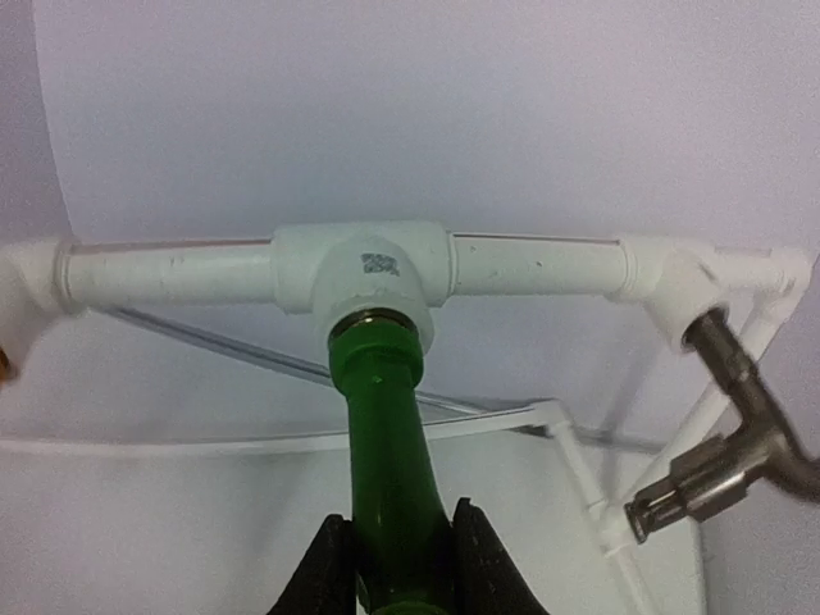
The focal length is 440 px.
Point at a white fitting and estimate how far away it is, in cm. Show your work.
Position in the image: (365, 272)
Opposite edges: (314, 286), (423, 294)
Size in the image = √((423 − 314)² + (294 − 286)²) = 109 px
True size ≈ 3.5 cm
Distance = focal length × true size / size in the image = 440 × 3.5 / 109 = 14.1 cm
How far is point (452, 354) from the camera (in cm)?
60.4
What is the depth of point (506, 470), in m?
0.532
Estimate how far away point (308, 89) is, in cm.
44.1
